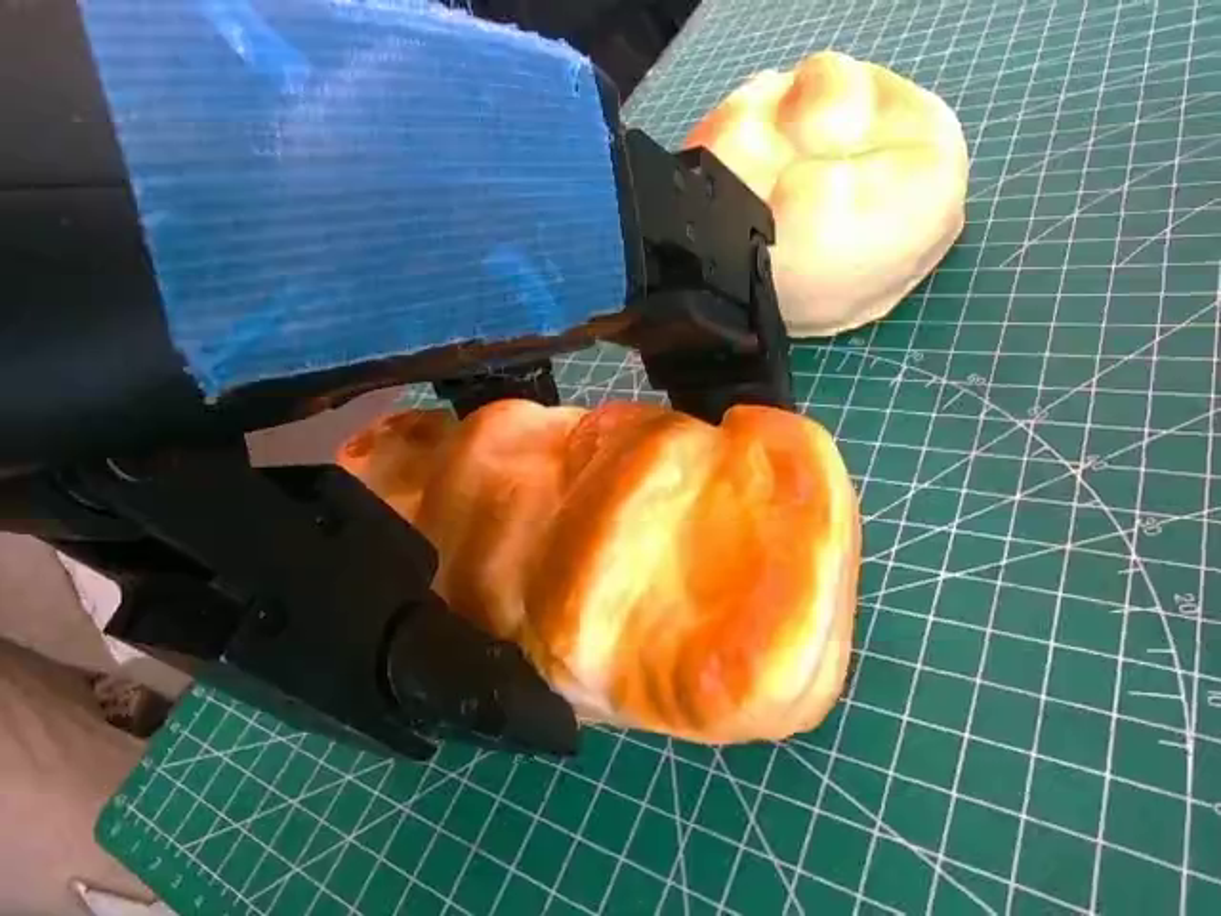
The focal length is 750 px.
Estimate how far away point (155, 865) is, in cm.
16.7
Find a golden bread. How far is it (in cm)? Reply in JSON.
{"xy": [641, 552], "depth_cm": 10.9}
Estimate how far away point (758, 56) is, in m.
0.31
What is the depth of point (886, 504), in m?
0.15
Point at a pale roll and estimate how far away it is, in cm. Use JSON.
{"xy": [851, 180], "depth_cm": 16.4}
